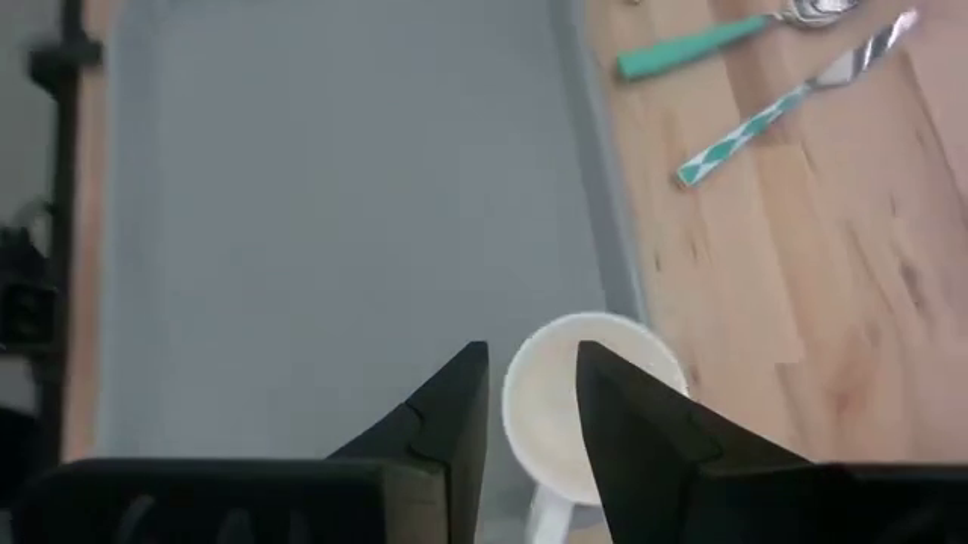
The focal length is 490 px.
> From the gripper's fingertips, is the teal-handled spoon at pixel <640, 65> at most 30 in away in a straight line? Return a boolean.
true
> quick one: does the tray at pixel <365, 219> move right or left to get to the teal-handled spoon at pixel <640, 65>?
right
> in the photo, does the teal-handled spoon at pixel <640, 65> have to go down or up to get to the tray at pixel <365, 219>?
down
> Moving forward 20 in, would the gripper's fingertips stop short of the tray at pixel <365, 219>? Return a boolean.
false
